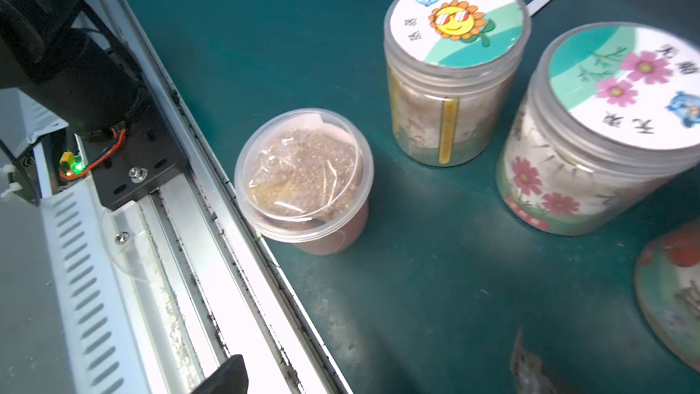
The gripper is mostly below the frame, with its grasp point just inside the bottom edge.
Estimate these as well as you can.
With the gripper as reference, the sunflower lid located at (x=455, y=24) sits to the right.
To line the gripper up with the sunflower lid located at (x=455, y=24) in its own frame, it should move 4.6 centimeters to the right and 10.4 centimeters up.
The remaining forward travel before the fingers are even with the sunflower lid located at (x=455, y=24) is 14.2 centimeters.
